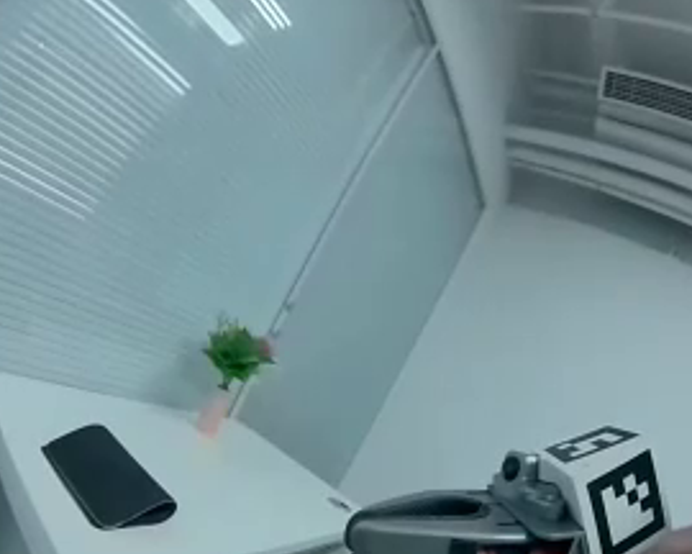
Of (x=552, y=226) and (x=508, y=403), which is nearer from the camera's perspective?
(x=508, y=403)

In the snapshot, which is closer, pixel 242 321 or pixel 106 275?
pixel 106 275

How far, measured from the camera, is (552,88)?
2.416 m

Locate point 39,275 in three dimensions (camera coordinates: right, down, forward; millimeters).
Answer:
(-641, -43, 710)

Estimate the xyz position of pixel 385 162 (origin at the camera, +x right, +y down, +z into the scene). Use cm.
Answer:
(15.3, -44.8, 156.9)

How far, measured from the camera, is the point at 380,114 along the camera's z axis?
58.02 inches

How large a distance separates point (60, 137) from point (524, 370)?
2222 mm

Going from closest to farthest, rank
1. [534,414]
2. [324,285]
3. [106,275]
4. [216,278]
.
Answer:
[106,275] < [216,278] < [324,285] < [534,414]

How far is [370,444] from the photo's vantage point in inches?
82.07

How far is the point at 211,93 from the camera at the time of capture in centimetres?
95.7

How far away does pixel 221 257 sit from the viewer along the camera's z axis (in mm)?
1086

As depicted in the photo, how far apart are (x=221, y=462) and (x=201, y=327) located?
1.393 ft

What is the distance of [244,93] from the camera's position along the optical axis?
1.030 meters

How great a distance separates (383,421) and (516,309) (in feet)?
3.397

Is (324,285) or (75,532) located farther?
(324,285)

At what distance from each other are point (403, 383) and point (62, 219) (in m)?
1.883

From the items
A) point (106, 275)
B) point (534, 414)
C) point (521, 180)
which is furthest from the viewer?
point (521, 180)

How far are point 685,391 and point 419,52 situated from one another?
215.9cm

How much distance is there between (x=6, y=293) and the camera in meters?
0.655

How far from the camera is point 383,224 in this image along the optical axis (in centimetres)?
166.3

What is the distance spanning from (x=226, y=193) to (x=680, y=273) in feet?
8.319

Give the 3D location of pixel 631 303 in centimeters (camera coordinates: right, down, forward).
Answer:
(167.5, 5.9, 204.1)

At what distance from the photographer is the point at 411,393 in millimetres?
2148
